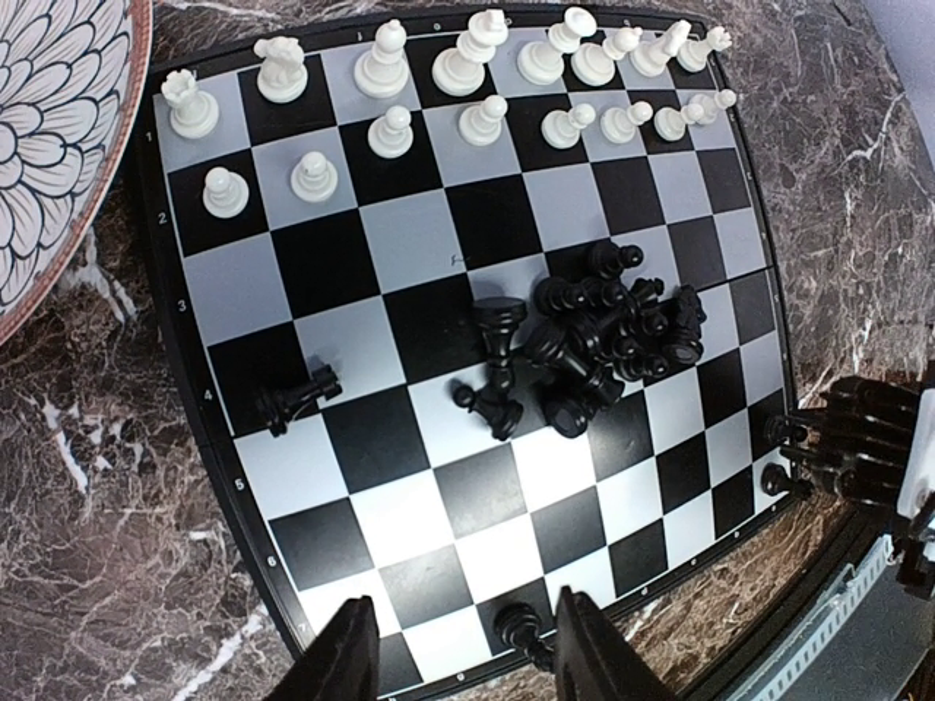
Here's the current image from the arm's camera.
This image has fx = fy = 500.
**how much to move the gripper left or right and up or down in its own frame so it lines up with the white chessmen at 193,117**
left: 9.1 cm; up: 10.2 cm

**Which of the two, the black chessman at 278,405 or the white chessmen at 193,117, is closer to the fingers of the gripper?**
the black chessman

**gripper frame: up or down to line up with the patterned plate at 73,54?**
up

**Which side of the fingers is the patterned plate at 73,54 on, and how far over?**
left: 15.6 cm

